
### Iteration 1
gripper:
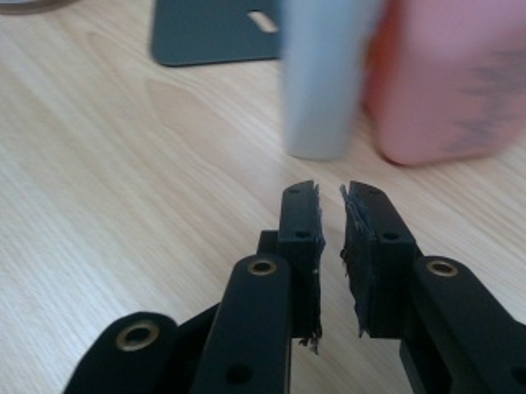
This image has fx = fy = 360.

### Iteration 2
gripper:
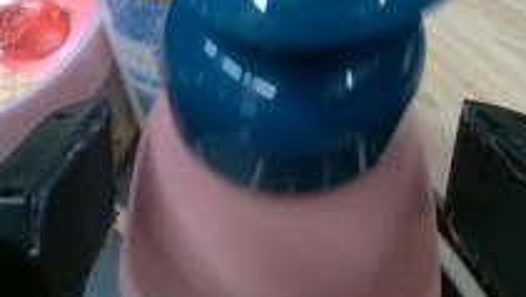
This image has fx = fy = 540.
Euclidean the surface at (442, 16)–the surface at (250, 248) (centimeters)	18.1
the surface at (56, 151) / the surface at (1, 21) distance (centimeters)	9.2
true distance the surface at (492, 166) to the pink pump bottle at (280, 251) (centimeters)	4.2
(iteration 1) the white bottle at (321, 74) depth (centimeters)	12.5
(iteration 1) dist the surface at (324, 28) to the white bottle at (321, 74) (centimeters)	1.7
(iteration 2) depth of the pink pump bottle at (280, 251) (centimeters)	10.8
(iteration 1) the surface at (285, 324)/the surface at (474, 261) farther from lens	surface at (474, 261)
